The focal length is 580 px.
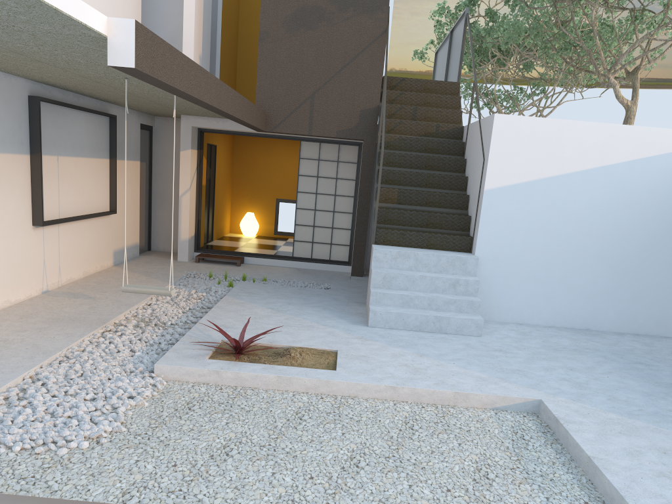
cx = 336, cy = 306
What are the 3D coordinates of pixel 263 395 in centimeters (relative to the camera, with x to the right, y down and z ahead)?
(-52, 64, 419)

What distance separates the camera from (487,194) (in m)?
6.31

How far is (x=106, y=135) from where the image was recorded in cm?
756

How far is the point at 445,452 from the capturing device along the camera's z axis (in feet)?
11.7

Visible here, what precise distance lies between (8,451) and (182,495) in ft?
3.45

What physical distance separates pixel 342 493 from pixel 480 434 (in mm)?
1261

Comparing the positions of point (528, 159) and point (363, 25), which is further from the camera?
point (363, 25)

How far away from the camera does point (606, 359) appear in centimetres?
545

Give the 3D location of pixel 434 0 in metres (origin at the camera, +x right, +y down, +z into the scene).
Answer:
(3.21, -9.99, 18.93)

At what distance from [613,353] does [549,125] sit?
2.46 metres

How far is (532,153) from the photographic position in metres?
6.20

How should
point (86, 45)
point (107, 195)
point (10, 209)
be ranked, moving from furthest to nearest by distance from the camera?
1. point (107, 195)
2. point (10, 209)
3. point (86, 45)

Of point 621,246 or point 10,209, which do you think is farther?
point 621,246

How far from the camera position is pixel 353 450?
348cm

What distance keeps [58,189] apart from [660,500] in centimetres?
631

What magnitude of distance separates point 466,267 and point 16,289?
15.3 ft

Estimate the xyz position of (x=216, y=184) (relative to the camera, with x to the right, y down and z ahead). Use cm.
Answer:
(-217, -222, 1049)

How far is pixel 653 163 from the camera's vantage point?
6192mm

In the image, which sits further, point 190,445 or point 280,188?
point 280,188

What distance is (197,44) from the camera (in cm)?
853

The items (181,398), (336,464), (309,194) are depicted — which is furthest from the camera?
(309,194)

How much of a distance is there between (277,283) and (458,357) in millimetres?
3489

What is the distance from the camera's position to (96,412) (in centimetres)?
362
